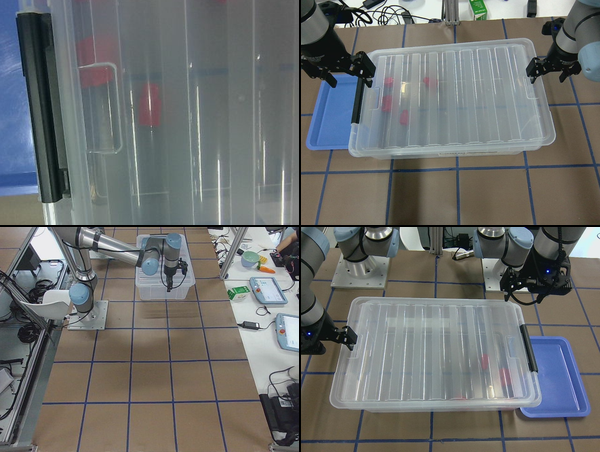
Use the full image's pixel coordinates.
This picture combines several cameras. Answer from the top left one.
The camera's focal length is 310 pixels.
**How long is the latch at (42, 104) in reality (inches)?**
6.8 inches

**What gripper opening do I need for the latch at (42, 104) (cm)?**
2.8 centimetres

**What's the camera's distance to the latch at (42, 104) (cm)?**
28.6 centimetres

